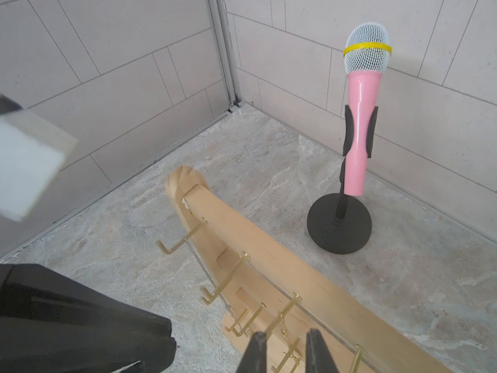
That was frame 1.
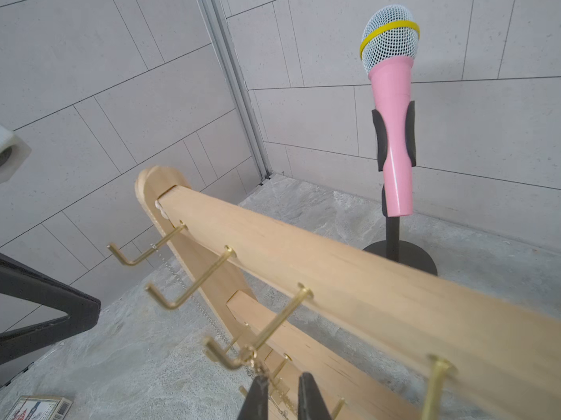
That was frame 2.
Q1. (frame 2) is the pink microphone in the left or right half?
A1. right

